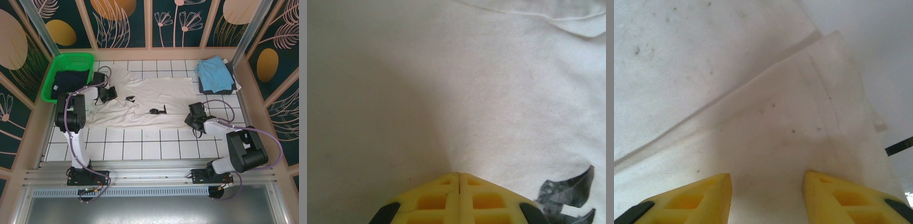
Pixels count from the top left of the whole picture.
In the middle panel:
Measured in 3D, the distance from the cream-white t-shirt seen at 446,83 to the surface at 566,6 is 0.104 m.
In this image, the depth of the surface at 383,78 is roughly 0.085 m.
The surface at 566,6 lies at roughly 0.131 m from the camera.
